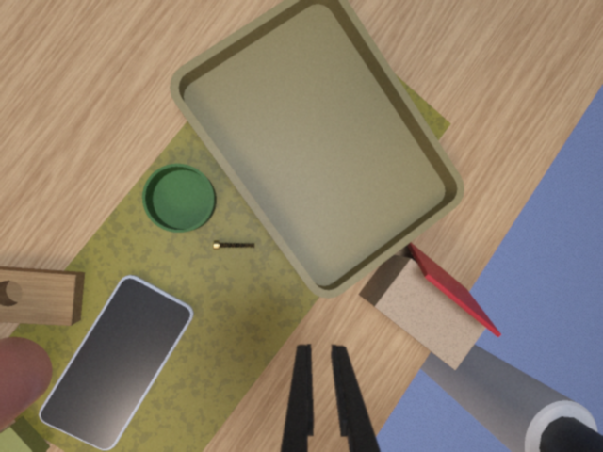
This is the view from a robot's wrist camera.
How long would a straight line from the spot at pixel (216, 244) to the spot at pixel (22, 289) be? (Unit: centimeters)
17
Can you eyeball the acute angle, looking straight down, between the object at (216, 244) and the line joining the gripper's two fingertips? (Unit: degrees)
0
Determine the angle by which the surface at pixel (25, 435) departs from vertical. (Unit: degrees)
1
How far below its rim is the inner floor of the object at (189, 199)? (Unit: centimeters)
2
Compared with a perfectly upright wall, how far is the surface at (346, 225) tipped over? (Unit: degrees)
90
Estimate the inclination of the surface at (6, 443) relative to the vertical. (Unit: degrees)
90
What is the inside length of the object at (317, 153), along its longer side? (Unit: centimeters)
24
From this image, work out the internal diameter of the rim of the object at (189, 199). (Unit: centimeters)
6
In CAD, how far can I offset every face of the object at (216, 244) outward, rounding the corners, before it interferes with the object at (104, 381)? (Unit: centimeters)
6
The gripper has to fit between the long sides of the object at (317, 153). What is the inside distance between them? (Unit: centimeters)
17
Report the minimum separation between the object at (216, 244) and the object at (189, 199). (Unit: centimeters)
2
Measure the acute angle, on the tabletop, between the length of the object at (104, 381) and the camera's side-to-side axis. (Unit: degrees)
59
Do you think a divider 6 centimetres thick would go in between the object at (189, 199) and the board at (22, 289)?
Yes.
